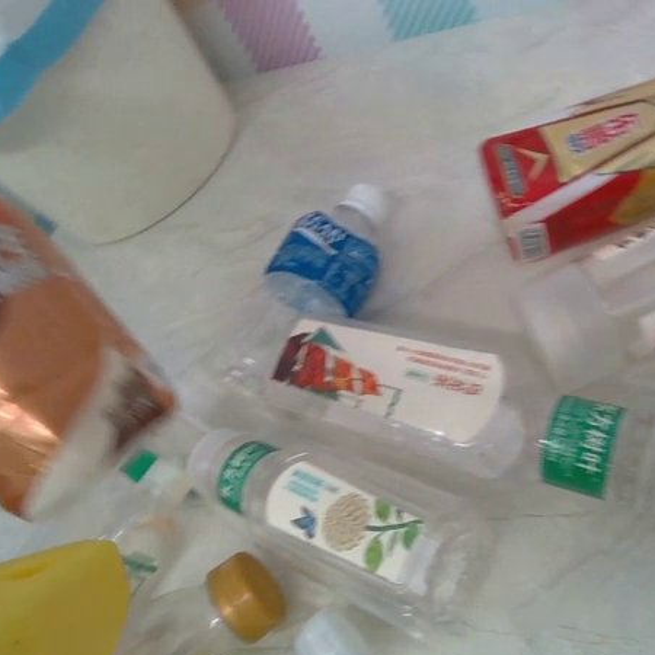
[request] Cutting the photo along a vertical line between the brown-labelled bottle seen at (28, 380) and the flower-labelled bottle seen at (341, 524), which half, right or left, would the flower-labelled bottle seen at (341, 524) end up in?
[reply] right
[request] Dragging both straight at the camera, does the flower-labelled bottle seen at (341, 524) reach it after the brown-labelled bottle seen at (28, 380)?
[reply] yes
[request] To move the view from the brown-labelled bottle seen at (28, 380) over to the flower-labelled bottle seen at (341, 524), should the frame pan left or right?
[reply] right
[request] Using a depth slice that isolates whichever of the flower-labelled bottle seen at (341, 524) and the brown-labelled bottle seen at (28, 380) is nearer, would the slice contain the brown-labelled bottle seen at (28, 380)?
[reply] yes
